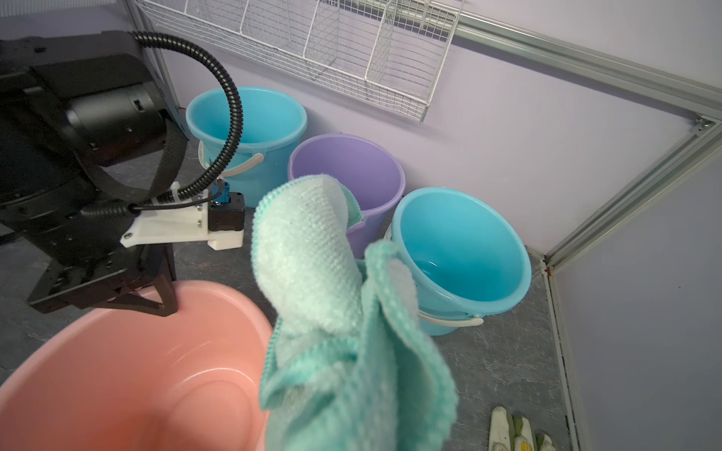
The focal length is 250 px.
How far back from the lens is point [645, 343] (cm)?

It's about 43.4cm away.

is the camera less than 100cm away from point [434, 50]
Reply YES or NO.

YES

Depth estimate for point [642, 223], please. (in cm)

50.9cm, roughly.

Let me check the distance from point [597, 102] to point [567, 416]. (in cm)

That's roughly 53.3cm.

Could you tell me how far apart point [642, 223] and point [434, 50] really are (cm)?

Straight line: 53.1cm.

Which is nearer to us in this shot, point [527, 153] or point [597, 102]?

Point [597, 102] is closer to the camera.

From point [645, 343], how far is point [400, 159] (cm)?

roughly 58.1cm

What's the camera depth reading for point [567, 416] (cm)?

Close to 43.6cm.

